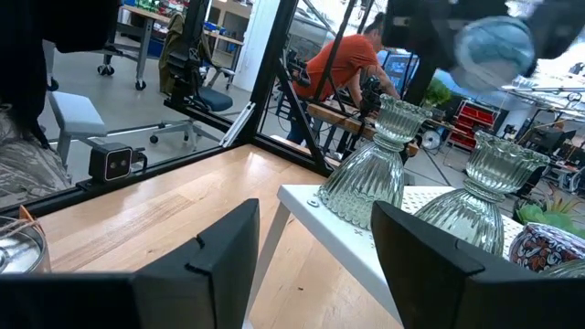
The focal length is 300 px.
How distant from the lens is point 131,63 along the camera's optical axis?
4073 millimetres

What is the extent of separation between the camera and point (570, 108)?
13.450ft

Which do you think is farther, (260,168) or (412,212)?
(260,168)

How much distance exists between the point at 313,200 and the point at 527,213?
1.472 feet

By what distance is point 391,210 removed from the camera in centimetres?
9.4

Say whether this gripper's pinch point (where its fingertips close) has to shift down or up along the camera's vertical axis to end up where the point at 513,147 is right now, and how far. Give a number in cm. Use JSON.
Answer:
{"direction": "up", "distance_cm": 2.8}

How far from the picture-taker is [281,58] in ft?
2.45

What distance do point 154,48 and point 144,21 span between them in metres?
0.32

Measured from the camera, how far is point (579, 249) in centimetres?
20.2

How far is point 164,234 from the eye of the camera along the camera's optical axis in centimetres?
37.0

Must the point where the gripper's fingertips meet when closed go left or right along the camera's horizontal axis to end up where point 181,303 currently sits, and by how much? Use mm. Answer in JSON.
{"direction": "left", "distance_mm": 28}

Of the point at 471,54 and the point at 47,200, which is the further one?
the point at 47,200

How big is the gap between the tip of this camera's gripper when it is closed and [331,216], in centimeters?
10.5

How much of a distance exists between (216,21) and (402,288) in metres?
5.73

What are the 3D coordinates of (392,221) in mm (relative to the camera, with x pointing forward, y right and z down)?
(88, 30, 17)

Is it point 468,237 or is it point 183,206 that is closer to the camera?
point 468,237

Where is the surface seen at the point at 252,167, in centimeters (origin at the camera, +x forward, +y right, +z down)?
(66.5, -8.5, 0.8)

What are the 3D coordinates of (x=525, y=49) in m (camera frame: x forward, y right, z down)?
(0.253, 0.202, -0.098)

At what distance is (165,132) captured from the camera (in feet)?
9.84

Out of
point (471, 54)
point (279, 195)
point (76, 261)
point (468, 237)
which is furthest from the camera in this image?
point (76, 261)

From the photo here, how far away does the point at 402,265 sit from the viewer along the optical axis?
83 mm

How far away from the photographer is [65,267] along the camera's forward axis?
0.28 meters

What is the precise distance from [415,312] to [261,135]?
0.78 m

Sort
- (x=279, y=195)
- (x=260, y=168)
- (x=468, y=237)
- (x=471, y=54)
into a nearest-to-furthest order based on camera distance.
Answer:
(x=468, y=237) → (x=279, y=195) → (x=471, y=54) → (x=260, y=168)

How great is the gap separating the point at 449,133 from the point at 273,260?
5.01 m

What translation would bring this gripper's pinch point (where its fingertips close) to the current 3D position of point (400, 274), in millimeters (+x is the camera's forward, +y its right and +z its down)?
(-25, 21, 13)

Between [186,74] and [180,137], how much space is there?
91.31 inches
